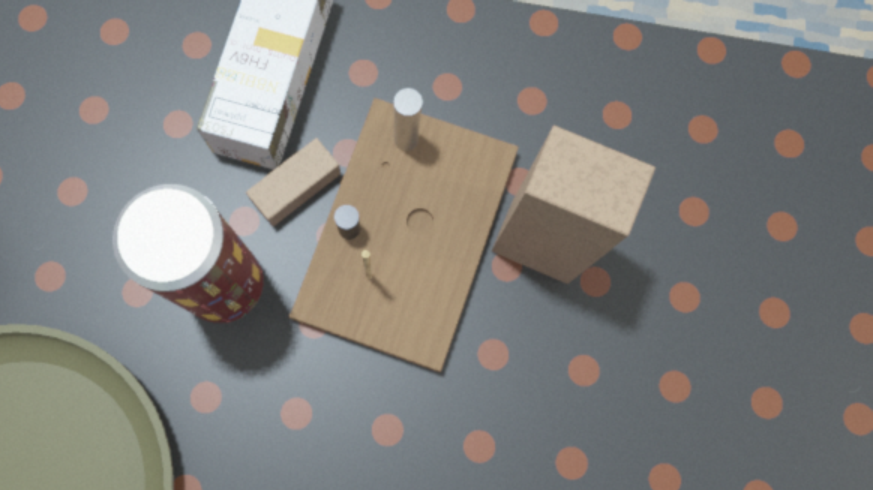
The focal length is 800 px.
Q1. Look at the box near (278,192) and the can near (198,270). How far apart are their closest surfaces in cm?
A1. 2

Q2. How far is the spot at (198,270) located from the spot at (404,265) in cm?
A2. 16

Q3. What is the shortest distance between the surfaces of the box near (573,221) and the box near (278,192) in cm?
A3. 11

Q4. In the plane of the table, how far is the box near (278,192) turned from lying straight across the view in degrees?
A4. 40

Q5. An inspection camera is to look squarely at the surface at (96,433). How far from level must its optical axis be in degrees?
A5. 90

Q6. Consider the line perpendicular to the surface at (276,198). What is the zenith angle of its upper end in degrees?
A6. 1

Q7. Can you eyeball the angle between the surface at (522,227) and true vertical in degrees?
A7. 0

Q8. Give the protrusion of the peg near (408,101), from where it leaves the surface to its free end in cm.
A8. 6

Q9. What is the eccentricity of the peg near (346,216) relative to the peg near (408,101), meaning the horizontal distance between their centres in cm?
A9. 7

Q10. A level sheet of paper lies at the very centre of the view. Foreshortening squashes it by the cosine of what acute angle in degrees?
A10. 13

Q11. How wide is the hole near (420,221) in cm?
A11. 2

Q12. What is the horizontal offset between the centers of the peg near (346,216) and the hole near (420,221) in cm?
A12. 5

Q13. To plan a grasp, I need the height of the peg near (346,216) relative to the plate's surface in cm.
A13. 3

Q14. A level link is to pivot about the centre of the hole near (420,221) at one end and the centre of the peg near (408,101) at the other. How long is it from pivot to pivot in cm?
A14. 6

